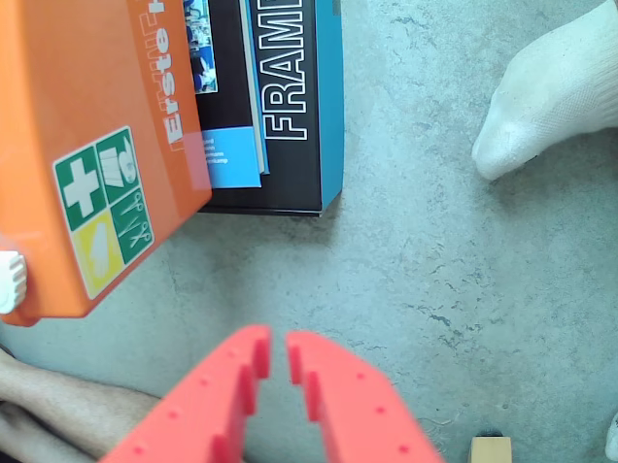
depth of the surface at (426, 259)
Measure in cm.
Approximately 28 cm

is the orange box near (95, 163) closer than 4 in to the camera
No

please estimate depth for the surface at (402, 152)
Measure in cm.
Approximately 25 cm

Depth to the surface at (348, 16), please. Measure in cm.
Approximately 23 cm

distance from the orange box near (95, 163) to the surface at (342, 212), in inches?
Approximately 6 in

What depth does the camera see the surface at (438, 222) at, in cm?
Approximately 26 cm

